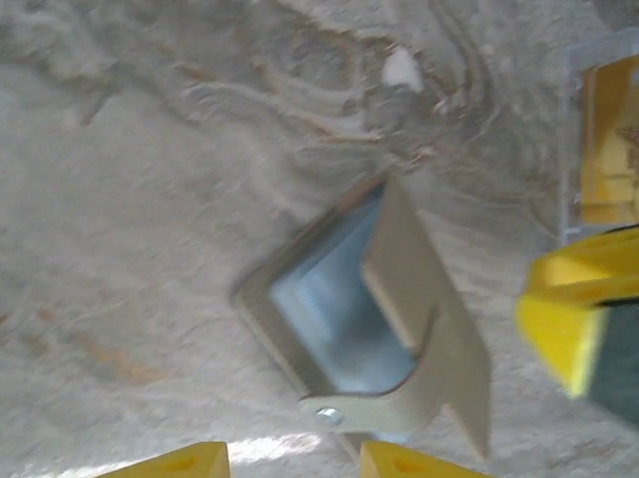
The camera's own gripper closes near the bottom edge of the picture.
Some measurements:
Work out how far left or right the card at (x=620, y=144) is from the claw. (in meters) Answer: right 0.176 meters
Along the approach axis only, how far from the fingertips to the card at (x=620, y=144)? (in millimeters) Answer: 194 millimeters
